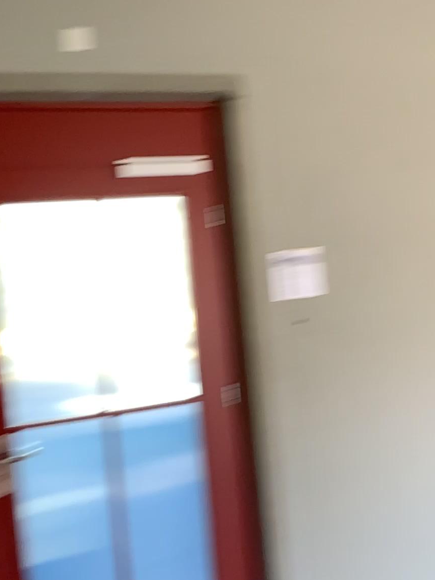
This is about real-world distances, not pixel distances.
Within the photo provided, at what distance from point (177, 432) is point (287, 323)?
2.18ft

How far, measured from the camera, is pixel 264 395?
3477 mm

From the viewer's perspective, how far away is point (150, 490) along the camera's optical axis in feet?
11.1

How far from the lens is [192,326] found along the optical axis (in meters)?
3.46

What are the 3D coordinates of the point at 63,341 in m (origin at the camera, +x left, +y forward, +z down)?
(0.62, 3.29, 0.21)

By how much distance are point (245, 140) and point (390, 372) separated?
1.23 metres

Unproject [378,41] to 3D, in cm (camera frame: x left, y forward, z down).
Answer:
(-73, 368, -113)

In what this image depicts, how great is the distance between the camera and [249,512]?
3.52 meters

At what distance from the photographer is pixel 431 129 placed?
12.3 ft

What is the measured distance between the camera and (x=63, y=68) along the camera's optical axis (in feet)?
10.6

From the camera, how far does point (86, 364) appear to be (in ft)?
10.9

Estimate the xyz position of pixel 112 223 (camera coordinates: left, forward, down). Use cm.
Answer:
(43, 336, -27)

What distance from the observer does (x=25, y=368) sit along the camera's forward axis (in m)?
3.23

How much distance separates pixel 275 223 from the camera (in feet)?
11.5
